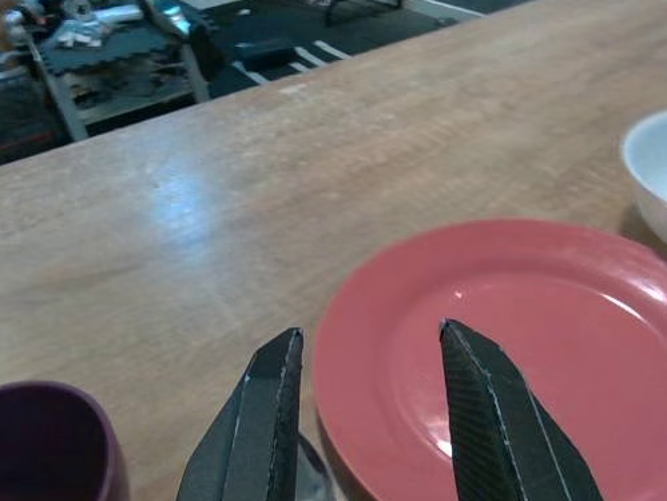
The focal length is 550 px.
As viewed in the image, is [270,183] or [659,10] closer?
[270,183]

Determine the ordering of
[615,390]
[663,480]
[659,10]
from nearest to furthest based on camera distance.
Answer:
[663,480] < [615,390] < [659,10]

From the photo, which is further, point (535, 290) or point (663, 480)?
point (535, 290)

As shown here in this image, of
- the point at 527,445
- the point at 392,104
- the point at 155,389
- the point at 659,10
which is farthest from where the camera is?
the point at 659,10

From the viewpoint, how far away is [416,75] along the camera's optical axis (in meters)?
0.611

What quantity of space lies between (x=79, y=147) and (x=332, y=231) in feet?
1.022

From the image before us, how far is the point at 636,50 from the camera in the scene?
0.610 m

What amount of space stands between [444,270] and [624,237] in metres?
0.127

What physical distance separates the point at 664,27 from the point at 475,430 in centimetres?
74.1

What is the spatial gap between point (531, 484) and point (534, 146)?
43.6cm

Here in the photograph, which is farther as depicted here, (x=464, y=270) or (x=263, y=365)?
(x=464, y=270)

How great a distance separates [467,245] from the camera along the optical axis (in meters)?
0.339

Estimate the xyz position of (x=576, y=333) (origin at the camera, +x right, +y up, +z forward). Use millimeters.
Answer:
(129, -44, 290)

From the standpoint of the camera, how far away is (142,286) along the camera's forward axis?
0.363 meters

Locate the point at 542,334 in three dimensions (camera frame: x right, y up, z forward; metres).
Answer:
(0.111, -0.045, 0.292)

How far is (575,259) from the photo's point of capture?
32.2 centimetres

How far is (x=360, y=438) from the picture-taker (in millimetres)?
240

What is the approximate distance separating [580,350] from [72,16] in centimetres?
184.6

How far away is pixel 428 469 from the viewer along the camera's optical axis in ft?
0.757

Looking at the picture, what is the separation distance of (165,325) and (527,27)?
0.610 m

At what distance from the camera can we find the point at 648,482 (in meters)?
0.222

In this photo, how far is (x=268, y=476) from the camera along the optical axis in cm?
6.9

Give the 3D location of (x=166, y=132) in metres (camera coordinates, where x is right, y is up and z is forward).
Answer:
(-0.169, 0.119, 0.553)
